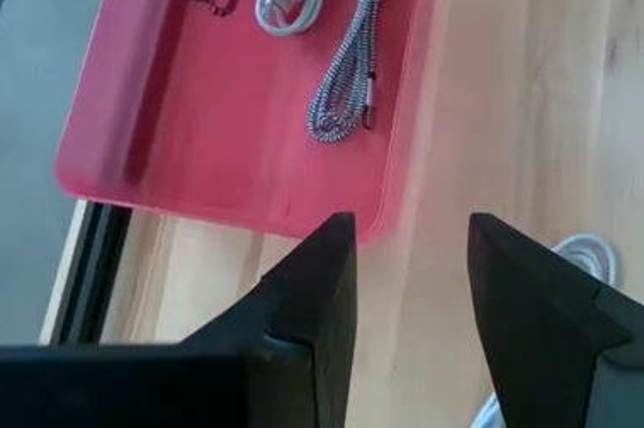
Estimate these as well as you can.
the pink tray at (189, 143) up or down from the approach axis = down
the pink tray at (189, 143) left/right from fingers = 12.9 cm to the left
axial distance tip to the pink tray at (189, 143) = 23.1 cm
